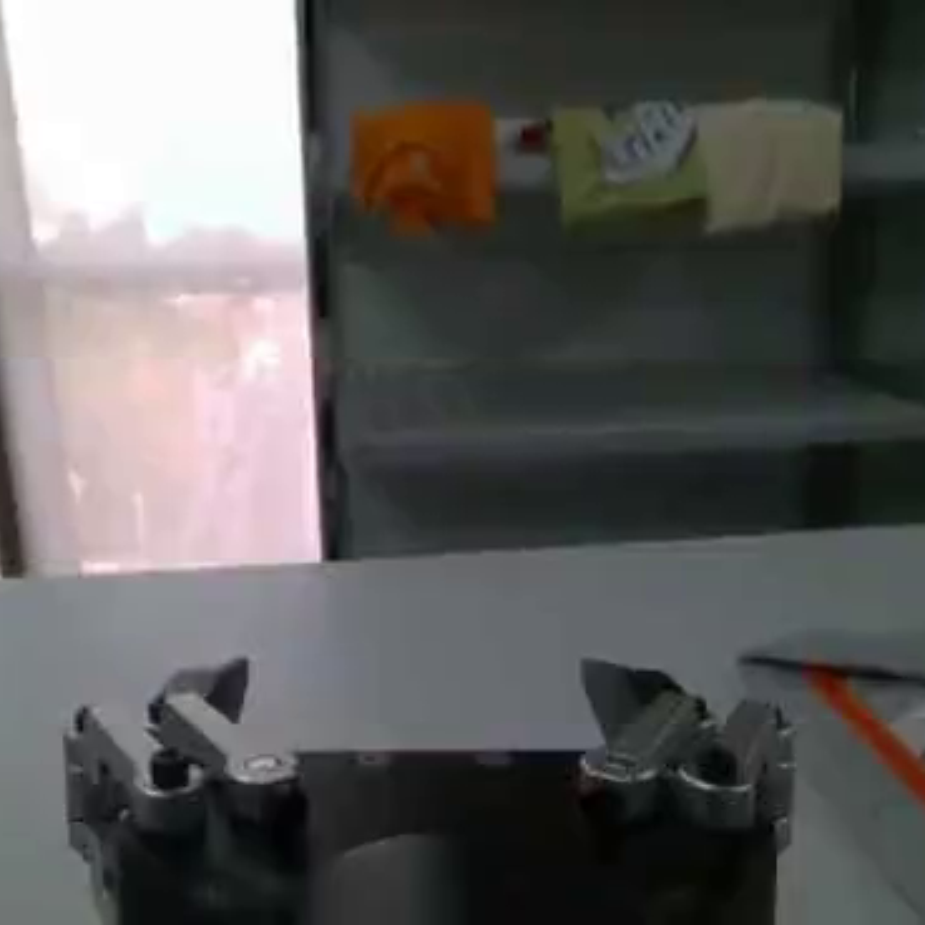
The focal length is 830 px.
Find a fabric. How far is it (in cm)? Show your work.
Location: (423, 147)
Edges: (353, 168), (496, 168)
Size in pixels = 496 − 353 = 143 px
Actual size ≈ 18.2 cm
Depth = focal length × actual size ÷ size in pixels = 830 × 18.2 ÷ 143 = 105.6 cm
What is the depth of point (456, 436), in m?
1.159
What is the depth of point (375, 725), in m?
0.419
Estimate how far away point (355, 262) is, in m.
1.451
